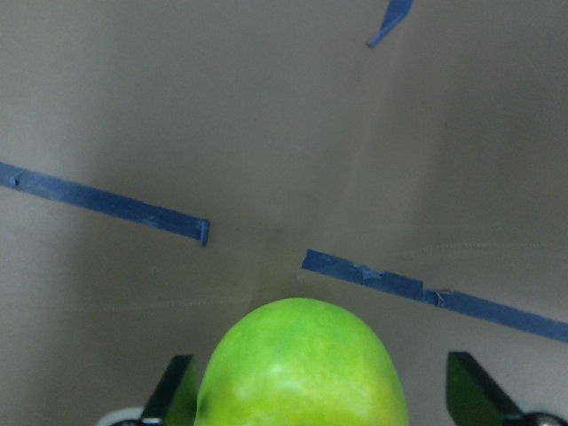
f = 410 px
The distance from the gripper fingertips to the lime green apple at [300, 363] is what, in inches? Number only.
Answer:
0.3
